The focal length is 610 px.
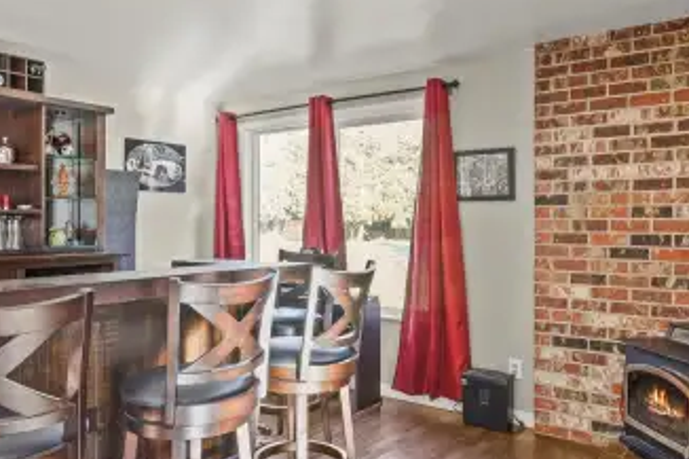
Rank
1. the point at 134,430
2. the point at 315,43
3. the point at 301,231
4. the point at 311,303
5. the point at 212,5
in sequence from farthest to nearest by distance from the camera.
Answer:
the point at 301,231 → the point at 315,43 → the point at 212,5 → the point at 311,303 → the point at 134,430

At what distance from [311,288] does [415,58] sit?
2.30 meters

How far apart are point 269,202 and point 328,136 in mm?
1042

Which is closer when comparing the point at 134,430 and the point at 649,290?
the point at 134,430

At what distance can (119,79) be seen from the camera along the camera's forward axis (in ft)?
14.8

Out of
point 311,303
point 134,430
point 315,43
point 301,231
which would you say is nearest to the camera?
point 134,430

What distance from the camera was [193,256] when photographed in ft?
17.6

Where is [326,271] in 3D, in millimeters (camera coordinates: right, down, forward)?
(-74, 156, 2256)

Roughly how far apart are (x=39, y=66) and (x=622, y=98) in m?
3.55

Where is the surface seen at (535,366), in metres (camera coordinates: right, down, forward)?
(1.13, 0.82, 3.74)

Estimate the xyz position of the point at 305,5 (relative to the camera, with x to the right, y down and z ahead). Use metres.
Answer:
(-0.20, -1.12, 3.01)

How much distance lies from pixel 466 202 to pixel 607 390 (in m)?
1.39

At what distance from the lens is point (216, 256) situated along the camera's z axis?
17.2ft

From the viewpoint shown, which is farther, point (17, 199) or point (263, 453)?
point (17, 199)

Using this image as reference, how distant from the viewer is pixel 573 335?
3.60m

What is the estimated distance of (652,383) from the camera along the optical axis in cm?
284

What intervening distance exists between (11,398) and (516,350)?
316 centimetres

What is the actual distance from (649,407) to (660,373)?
0.22 meters

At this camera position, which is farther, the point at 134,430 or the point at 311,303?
the point at 311,303

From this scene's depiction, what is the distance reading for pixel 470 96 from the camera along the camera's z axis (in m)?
4.04

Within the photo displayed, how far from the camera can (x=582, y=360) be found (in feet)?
11.7

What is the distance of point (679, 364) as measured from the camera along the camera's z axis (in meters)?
2.64

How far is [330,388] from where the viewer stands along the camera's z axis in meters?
2.30
